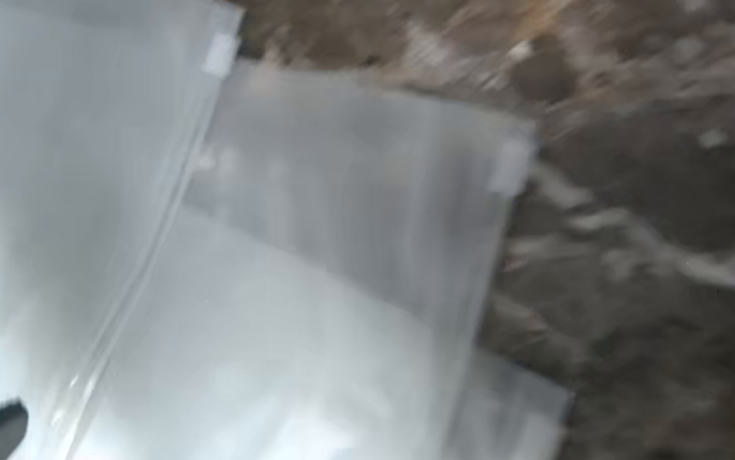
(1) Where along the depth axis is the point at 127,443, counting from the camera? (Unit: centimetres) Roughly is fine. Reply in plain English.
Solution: The point at 127,443 lies at roughly 19 centimetres from the camera.
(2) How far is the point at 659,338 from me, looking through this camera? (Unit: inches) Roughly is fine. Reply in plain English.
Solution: The distance between the lens and the point at 659,338 is 5 inches.
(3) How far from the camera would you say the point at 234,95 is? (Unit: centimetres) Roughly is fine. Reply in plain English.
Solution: The range from the camera to the point at 234,95 is 19 centimetres.
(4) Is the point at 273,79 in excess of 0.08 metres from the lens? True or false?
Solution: true
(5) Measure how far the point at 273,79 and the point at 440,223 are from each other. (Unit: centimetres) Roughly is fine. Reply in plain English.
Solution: The Euclidean distance from the point at 273,79 to the point at 440,223 measures 7 centimetres.
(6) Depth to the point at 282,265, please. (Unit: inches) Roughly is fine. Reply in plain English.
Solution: The distance between the lens and the point at 282,265 is 7 inches.
